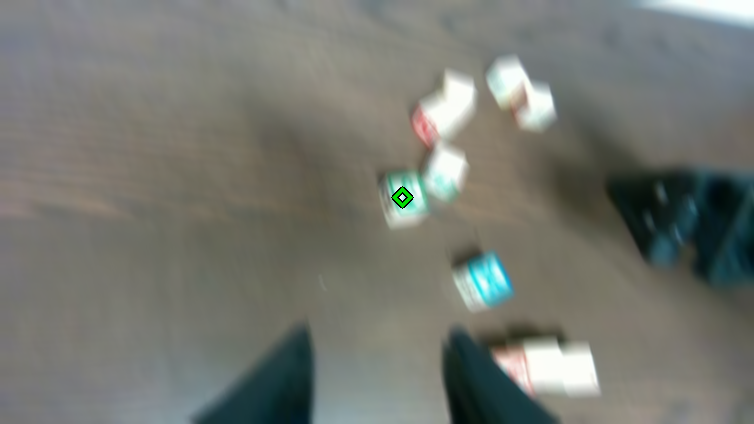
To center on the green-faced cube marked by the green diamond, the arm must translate right.
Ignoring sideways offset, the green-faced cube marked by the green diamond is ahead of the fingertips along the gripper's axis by 22.2 cm.
